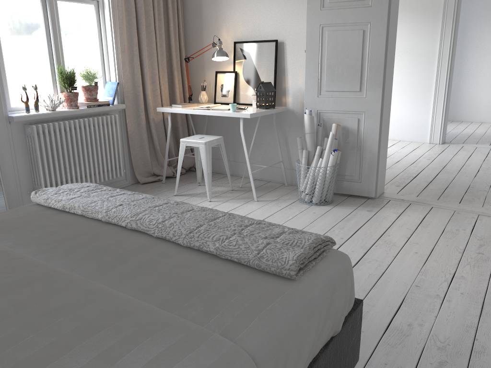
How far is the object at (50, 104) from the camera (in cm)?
352.9
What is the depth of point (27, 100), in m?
3.343
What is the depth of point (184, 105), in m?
4.226
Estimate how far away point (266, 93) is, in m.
3.837
